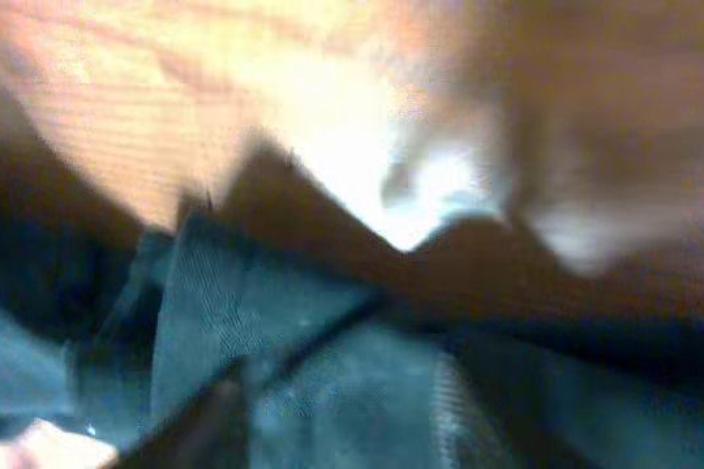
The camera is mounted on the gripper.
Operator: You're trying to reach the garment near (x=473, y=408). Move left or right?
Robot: right
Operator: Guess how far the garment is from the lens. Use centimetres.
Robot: 7.3cm
